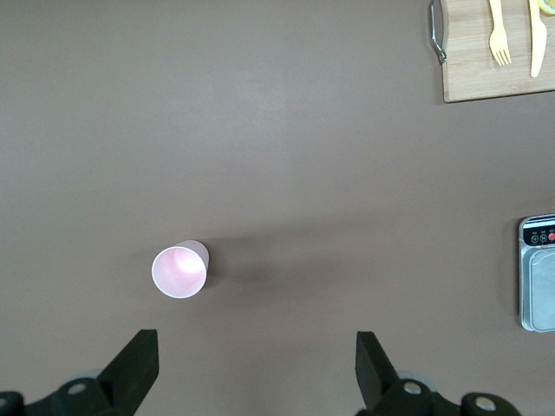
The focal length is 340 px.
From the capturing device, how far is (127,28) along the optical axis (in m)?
0.491

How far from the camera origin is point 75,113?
19.97 inches

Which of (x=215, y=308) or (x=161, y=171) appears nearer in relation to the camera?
(x=161, y=171)

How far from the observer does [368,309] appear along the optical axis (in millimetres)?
578

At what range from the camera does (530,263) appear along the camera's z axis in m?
0.550

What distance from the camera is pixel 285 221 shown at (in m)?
0.547

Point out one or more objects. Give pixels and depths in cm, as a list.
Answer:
- pink cup [179, 271]: 53.6 cm

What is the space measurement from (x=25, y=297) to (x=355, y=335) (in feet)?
1.830

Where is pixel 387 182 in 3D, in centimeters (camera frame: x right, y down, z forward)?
(17.3, -4.8, 54.4)

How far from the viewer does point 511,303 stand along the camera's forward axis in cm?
58.8

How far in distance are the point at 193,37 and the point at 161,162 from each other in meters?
0.193

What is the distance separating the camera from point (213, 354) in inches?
22.85

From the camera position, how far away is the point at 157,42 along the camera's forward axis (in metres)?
0.496

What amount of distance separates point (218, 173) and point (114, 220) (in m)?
0.184

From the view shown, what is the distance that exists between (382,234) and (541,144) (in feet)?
0.973

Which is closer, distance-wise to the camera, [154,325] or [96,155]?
[96,155]

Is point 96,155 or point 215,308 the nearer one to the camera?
point 96,155

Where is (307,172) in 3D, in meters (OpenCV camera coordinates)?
(0.043, -0.063, 0.536)
